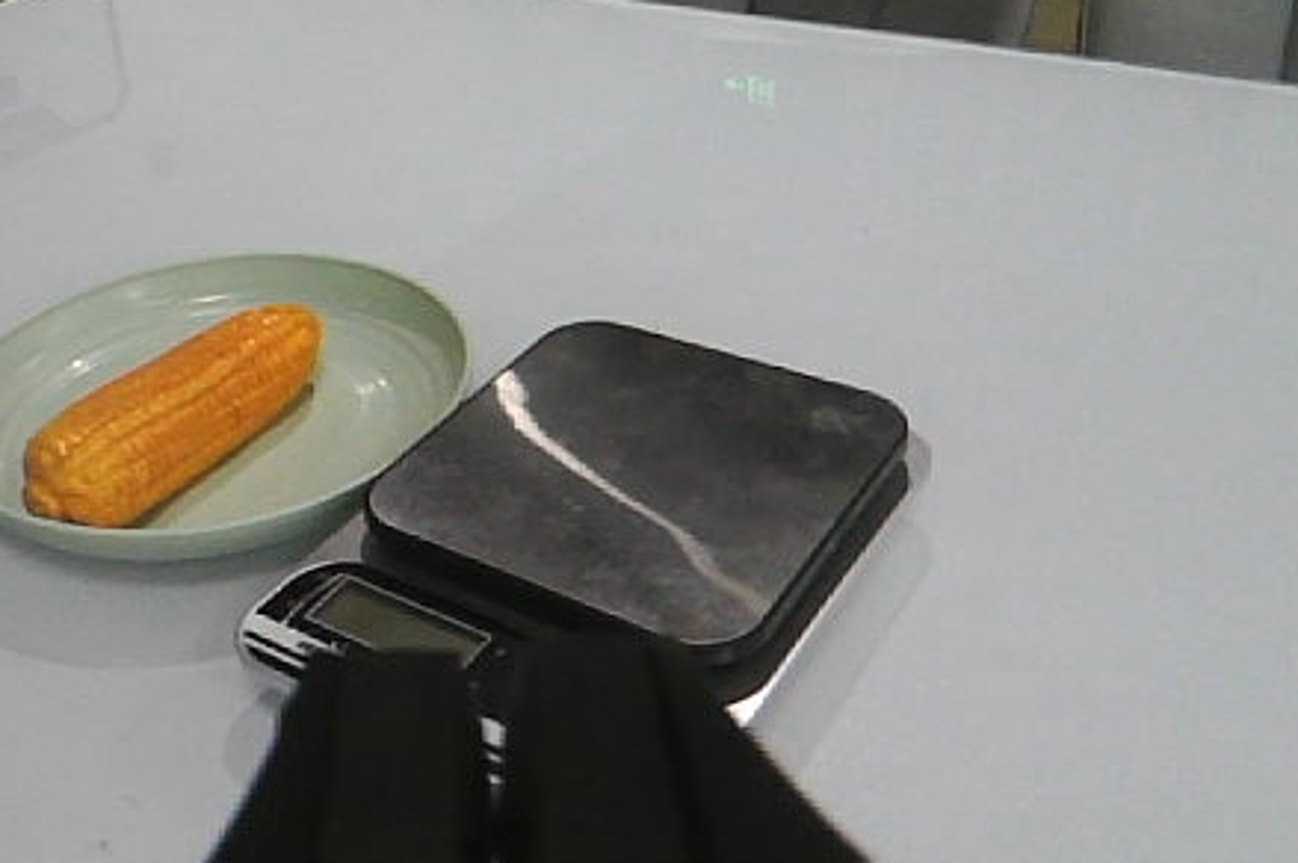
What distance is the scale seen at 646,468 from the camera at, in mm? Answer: Roughly 459 mm.
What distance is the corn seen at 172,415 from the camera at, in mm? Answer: Roughly 506 mm.
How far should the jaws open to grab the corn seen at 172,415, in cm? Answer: About 4.4 cm across.
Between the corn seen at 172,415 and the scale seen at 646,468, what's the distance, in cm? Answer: Roughly 16.6 cm in a straight line.
